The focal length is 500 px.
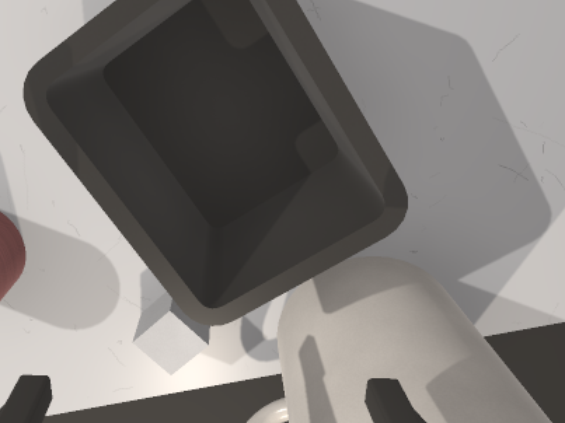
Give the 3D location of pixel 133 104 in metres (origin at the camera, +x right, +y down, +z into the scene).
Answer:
(-0.064, -0.046, 0.206)

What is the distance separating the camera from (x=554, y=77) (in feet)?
0.74

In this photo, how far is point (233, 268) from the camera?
0.19m

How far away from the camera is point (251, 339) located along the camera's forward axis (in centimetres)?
25.6

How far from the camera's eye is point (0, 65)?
19.7cm

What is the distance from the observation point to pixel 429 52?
215 mm

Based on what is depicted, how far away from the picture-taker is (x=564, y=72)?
224mm

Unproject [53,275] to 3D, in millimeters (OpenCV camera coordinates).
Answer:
(-113, 31, 233)

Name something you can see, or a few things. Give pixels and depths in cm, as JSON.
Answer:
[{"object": "bin", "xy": [218, 130], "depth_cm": 21.4}, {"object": "mug", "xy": [440, 381], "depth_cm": 16.4}, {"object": "cube", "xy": [170, 335], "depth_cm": 22.2}]

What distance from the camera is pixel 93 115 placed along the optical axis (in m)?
0.17

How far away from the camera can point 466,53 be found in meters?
0.22
